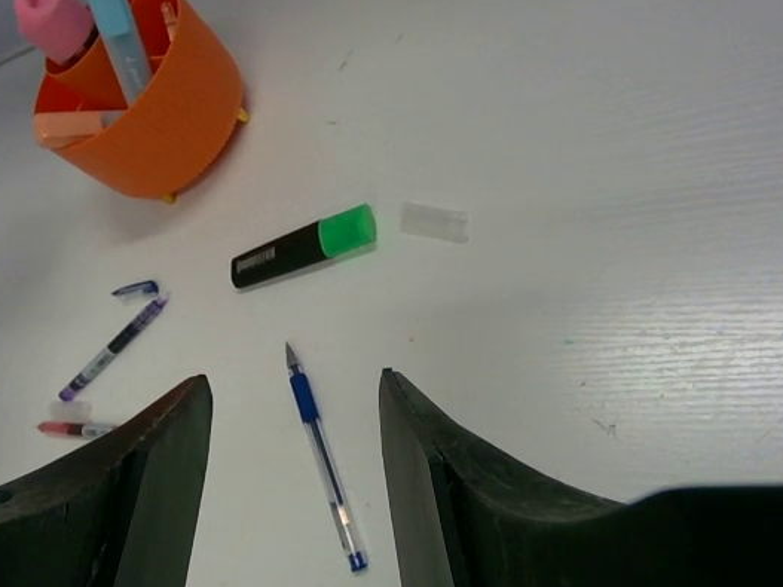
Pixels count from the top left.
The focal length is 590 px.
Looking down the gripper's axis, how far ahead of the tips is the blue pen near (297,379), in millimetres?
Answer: 111
